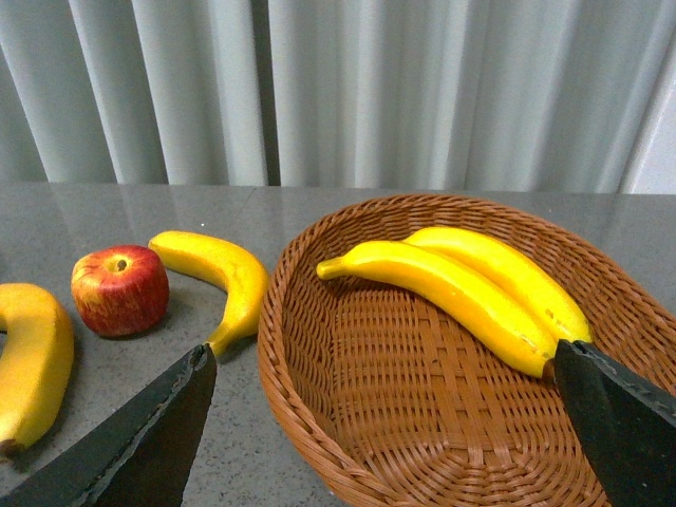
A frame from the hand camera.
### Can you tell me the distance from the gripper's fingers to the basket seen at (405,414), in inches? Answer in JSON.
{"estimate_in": 7.2}

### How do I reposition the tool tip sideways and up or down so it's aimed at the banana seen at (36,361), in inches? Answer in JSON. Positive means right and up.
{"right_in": -8.1, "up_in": -4.9}

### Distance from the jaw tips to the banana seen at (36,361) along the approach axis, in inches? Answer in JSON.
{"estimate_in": 4.9}

